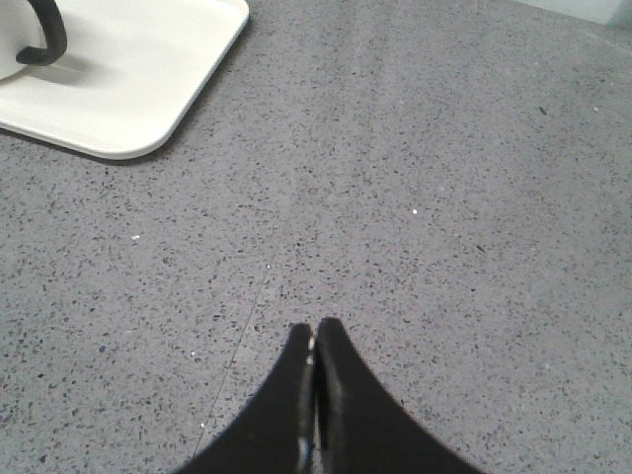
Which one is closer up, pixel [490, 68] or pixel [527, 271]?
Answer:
pixel [527, 271]
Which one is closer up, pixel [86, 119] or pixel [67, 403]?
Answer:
pixel [67, 403]
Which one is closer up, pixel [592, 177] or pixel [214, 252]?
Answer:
pixel [214, 252]
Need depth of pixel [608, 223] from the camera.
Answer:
33.4 cm
